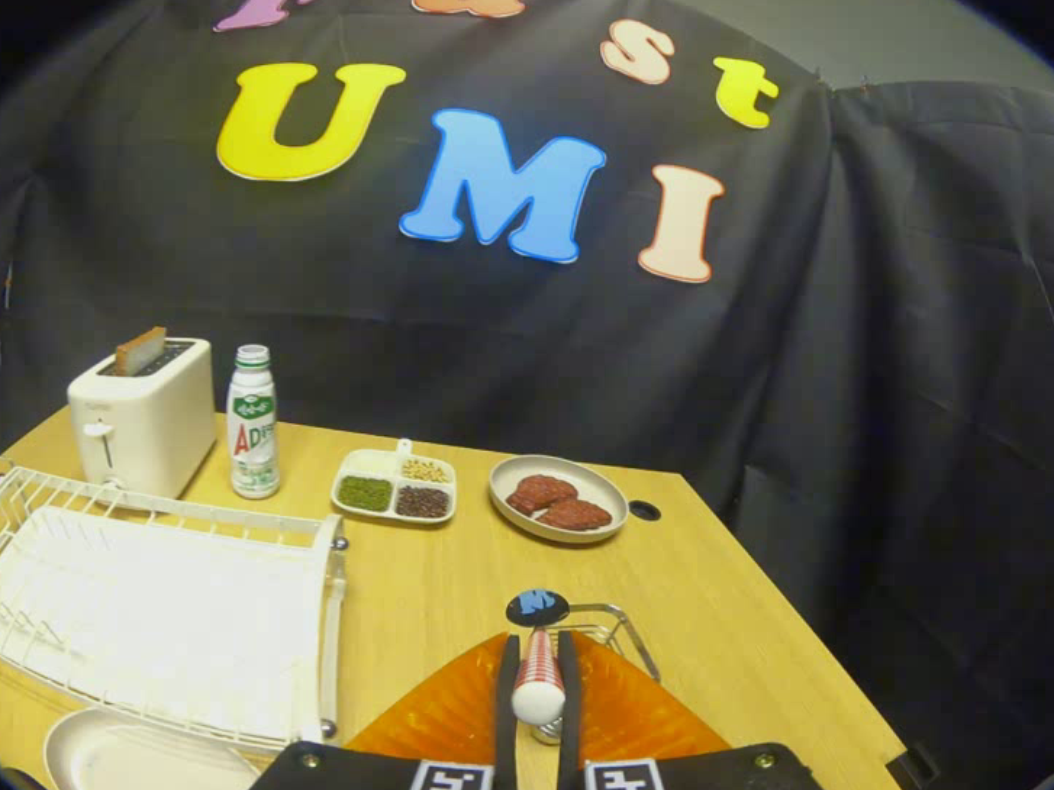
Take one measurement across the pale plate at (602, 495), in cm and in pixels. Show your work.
Real span ~ 20.3 cm
Edge pixels: (491, 477), (624, 522)
Span in pixels = sqrt((624 - 491)**2 + (522 - 477)**2) = 140 px
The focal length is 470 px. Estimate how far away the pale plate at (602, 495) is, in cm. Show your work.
Depth = focal length * real span / span in pixels = 470 * 20.3 / 140 = 68.2 cm
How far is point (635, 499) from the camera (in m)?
0.743
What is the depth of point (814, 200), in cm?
92.0
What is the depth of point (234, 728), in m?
0.221
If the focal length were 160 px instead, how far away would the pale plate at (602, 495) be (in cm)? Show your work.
Depth = focal length * real span / span in pixels = 160 * 20.3 / 140 = 23.2 cm
